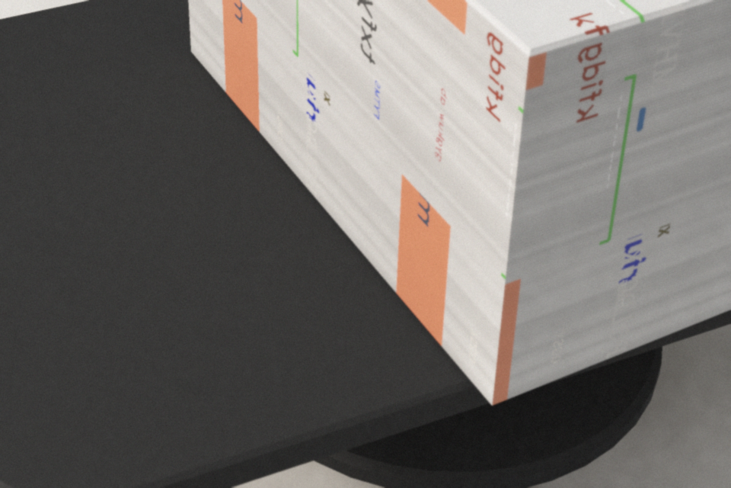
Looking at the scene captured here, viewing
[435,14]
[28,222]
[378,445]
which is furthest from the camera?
[378,445]

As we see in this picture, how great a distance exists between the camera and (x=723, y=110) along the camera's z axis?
0.920 feet

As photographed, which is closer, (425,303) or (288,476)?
(425,303)

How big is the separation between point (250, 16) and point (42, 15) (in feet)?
0.249

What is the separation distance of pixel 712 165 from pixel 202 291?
102mm

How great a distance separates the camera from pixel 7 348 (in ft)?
1.007

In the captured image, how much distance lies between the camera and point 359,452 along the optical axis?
1.225ft

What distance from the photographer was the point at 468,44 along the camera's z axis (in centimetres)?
26.4

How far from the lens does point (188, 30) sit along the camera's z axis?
1.288 feet

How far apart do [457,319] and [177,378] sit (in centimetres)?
5.3

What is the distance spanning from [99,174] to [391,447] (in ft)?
0.302

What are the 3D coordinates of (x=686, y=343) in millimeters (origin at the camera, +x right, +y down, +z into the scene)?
(82, 25, 416)

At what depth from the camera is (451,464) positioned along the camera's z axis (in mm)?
371

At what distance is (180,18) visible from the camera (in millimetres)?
396

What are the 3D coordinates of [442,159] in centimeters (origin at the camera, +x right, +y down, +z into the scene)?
(1.4, -1.5, 28.5)

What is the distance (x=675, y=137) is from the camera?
0.913 ft

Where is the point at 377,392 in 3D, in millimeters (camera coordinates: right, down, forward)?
(2, 27, 300)

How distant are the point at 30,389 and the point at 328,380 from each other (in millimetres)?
55

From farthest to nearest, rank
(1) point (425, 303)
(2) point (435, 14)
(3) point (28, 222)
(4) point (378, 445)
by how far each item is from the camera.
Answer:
(4) point (378, 445) → (3) point (28, 222) → (1) point (425, 303) → (2) point (435, 14)

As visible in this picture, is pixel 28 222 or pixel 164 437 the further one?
pixel 28 222

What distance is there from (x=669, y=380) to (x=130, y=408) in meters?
0.162

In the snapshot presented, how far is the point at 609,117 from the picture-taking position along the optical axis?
0.874ft
